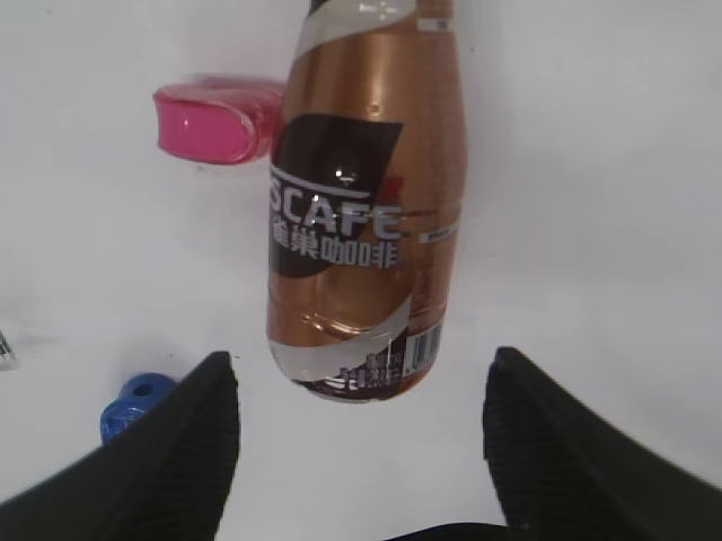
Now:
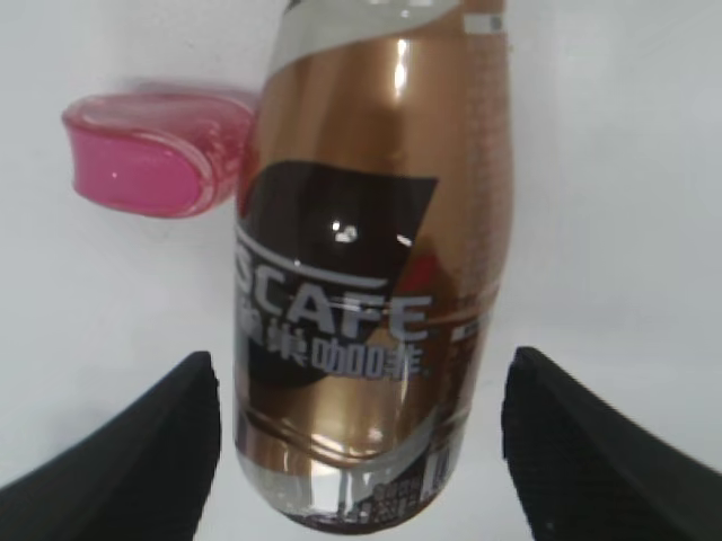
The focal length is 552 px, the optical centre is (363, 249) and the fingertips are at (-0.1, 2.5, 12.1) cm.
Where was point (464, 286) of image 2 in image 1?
[426, 202]
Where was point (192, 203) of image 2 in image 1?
[240, 152]
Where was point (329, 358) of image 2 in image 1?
[333, 252]
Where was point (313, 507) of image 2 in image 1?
[321, 373]
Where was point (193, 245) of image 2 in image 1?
[240, 193]
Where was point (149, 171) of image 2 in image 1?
[211, 129]
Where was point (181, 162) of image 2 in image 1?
[234, 123]
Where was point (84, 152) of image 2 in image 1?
[166, 118]
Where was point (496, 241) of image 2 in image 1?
[451, 173]
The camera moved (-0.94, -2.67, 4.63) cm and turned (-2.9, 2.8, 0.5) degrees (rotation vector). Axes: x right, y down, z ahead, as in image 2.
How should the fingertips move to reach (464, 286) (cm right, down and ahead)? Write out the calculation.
In image 1: (426, 202)
Lens distortion: small
Without the rotation = (426, 202) rotated by (2.9, -2.8, -0.5) degrees = (399, 174)
Disparity in y = 174 - 286 = -112 px
Pixels from centre = 174 - 249 = -75 px
Depth = (focal length * move down - pixels from centre * move ahead) / disparity = (552 * (-2.67) - (-75) * 4.63) / (-112) = (-1473.84 - (-347.25)) / (-112) = -1126.59 / (-112) = 10.1 cm
Right of the camera = (x - centre x) * depth / focal length = (464 - 363) * 10.1 / 552 = 1.8 cm
Down from the camera = (y - centre y) * depth / focal length = (286 - 249) * 10.1 / 552 = 0.7 cm
Offset = (right, down, depth) - fingertips = (1.8, 0.7, 10.1) - (-0.1, 2.5, 12.1) = (1.9, -1.8, -2.0) cm
Between the fingers? no
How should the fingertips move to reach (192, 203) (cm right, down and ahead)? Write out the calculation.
In image 1: (240, 152)
Lens distortion: small
Without the rotation = (240, 152) rotated by (2.9, -2.8, -0.5) degrees = (209, 123)
Disparity in y = 123 - 203 = -80 px
Pixels from centre = 123 - 249 = -126 px
Depth = (focal length * move down - pixels from centre * move ahead) / disparity = (552 * (-2.67) - (-126) * 4.63) / (-80) = (-1473.84 - (-583.38)) / (-80) = -890.46 / (-80) = 11.1 cm
Right of the camera = (x - centre x) * depth / focal length = (192 - 363) * 11.1 / 552 = -3.4 cm
Down from the camera = (y - centre y) * depth / focal length = (203 - 249) * 11.1 / 552 = -0.9 cm
Offset = (right, down, depth) - fingertips = (-3.4, -0.9, 11.1) - (-0.1, 2.5, 12.1) = (-3.3, -3.4, -1.0) cm
Between the fingers? no
